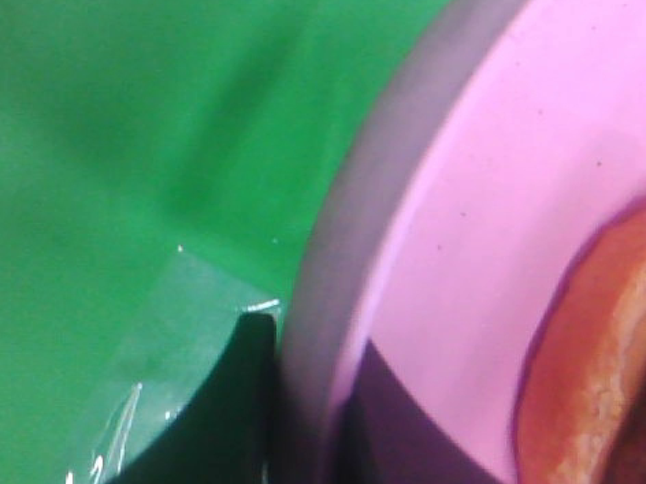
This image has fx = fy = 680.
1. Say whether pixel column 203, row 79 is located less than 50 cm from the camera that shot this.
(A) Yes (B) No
A
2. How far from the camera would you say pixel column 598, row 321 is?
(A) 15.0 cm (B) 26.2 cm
A
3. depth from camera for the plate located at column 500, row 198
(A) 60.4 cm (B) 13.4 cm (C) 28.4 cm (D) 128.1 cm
B
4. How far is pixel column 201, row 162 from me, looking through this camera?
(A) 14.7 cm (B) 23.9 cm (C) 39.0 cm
B
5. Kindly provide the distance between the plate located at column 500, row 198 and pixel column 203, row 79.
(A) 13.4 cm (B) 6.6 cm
A
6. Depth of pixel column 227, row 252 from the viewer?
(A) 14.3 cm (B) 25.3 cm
B
